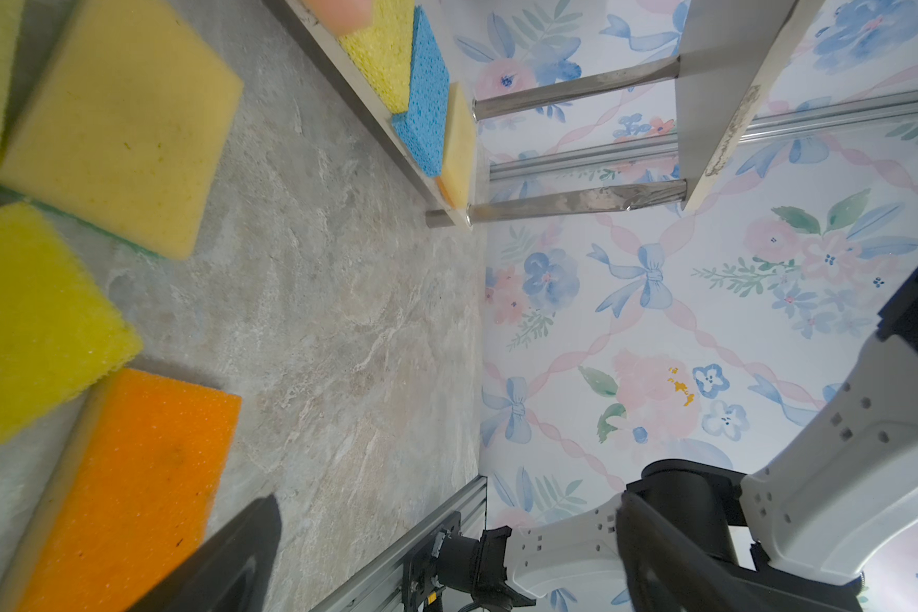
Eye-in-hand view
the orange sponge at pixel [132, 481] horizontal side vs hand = Left
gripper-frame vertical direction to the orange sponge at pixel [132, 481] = Down
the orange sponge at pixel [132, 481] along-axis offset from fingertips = 5.6 centimetres
